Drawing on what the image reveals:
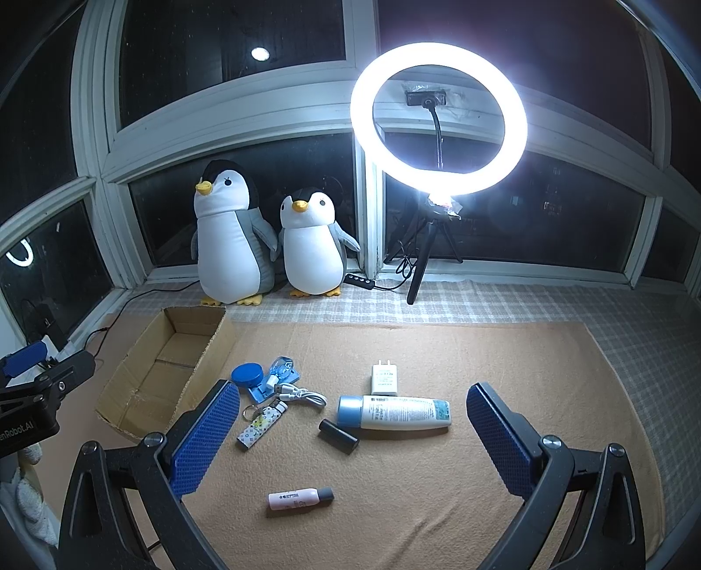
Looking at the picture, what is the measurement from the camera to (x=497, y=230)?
21.93 inches

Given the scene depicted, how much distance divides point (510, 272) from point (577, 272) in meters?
0.251

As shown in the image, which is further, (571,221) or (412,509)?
(571,221)

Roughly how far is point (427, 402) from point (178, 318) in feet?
1.497

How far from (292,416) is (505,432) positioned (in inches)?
12.20

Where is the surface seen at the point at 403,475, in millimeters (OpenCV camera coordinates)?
(59, 196, 259)

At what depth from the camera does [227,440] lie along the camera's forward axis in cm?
29.5

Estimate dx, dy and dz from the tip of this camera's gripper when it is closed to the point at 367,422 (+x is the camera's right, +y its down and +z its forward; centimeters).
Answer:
(1.7, 10.4, 17.0)

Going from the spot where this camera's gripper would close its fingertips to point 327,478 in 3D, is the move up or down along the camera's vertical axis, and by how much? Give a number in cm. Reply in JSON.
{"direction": "down", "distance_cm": 16.2}

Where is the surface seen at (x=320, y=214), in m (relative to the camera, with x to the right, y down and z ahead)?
(-0.057, -0.160, 0.461)

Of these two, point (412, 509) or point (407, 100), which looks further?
point (407, 100)

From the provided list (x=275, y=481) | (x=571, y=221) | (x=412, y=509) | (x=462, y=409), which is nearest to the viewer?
(x=412, y=509)

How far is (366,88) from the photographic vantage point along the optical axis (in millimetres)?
284

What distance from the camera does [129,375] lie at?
329mm

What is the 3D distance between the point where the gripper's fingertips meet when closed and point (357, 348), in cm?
30.1

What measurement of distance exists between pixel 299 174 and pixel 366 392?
445 mm

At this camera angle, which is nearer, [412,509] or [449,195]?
[412,509]

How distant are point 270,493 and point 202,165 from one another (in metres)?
0.650

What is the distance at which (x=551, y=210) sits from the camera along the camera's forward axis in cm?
49.9

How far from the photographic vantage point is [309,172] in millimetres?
513

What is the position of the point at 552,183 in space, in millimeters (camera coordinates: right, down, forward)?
(470, -282, 459)

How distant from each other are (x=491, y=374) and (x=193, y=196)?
0.737 metres

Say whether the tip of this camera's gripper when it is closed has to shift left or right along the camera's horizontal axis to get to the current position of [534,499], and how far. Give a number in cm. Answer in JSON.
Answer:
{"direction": "right", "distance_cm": 4.3}

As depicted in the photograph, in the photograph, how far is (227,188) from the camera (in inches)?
17.09

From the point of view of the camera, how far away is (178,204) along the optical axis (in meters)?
0.559

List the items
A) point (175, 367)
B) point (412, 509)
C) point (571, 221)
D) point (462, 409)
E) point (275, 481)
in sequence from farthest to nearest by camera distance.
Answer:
point (571, 221)
point (175, 367)
point (462, 409)
point (275, 481)
point (412, 509)

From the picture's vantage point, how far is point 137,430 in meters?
0.281
